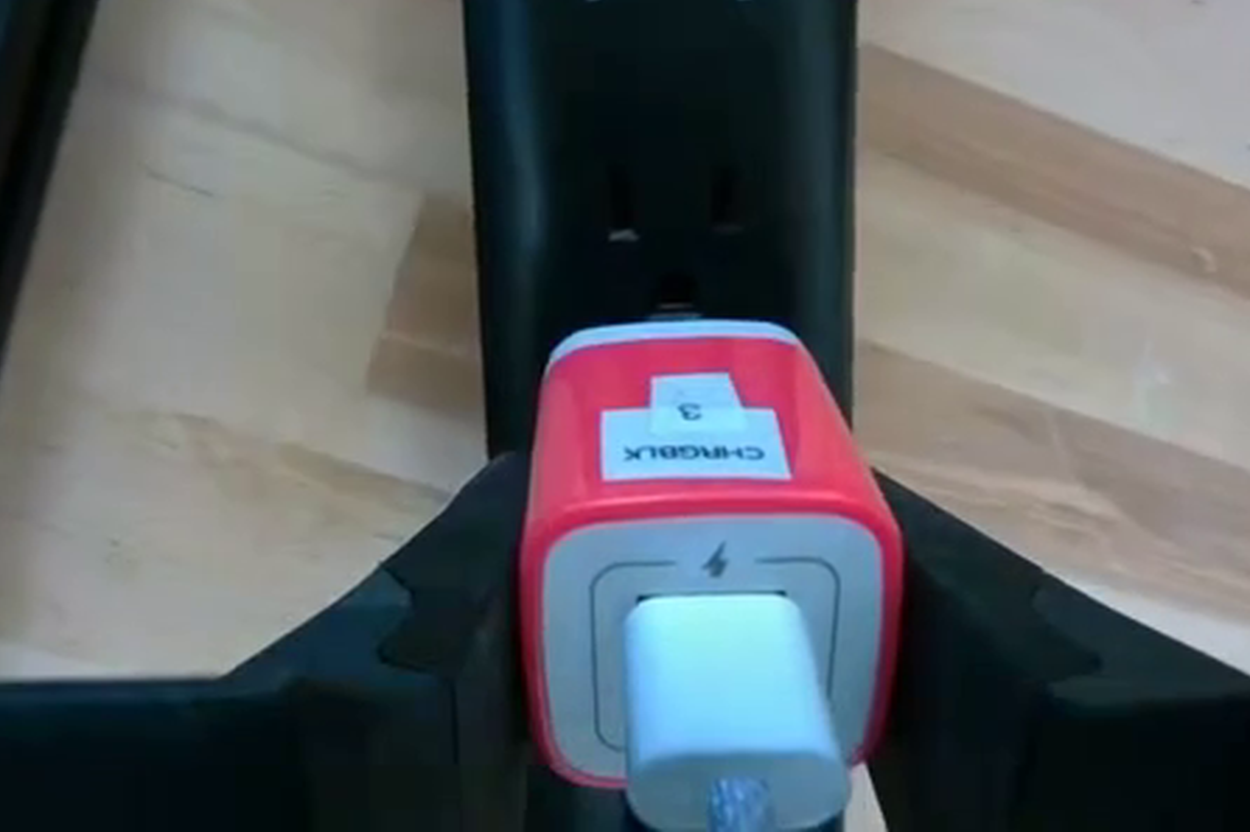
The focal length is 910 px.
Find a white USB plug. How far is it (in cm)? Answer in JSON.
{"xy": [727, 698], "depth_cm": 6.8}
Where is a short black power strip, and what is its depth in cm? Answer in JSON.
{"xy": [665, 105], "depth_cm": 9.6}
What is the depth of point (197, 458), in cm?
13.3
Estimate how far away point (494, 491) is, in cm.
9.2
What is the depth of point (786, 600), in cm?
7.4
